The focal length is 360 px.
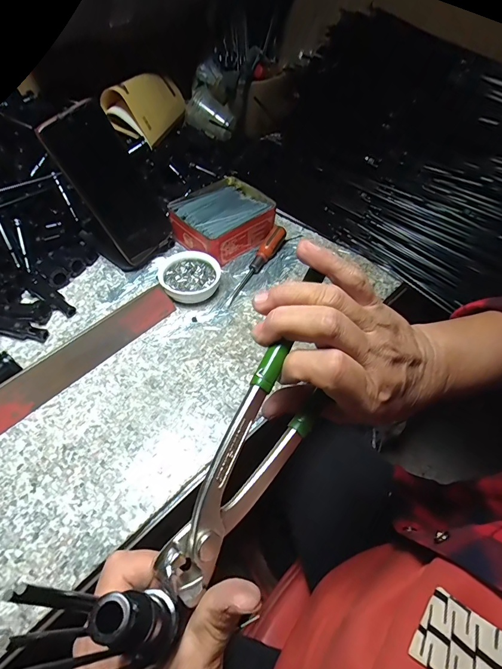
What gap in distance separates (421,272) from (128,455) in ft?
1.346

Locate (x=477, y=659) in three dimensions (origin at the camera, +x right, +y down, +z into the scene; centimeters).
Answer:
(11.7, 16.8, 18.8)

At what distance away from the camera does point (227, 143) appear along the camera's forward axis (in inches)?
27.62

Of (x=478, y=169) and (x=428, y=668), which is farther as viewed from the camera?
(x=478, y=169)

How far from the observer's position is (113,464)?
12.57 inches

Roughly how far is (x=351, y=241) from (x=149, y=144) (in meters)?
0.337

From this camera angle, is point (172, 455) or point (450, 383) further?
point (172, 455)

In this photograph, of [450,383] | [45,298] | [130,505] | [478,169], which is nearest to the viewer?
[450,383]

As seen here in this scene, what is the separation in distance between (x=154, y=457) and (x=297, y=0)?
2.874 ft

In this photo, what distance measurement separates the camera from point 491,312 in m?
0.279

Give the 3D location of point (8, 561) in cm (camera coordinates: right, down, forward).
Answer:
(-18.2, 17.1, 27.3)

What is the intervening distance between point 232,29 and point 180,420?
26.93 inches

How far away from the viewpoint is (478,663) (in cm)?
18.7

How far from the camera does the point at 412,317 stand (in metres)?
0.463

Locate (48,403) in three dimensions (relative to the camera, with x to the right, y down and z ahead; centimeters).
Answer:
(-19.7, 6.7, 35.3)

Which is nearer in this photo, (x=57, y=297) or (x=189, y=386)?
(x=189, y=386)

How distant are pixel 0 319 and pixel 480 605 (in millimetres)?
476

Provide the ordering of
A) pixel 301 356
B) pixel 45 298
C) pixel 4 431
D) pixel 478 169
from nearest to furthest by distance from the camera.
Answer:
pixel 301 356
pixel 4 431
pixel 45 298
pixel 478 169

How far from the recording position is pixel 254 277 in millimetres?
473

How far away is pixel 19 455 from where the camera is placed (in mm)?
322

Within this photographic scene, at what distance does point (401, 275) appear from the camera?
47.7 cm

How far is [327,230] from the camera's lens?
52.3 cm

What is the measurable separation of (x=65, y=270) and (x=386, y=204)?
448 mm
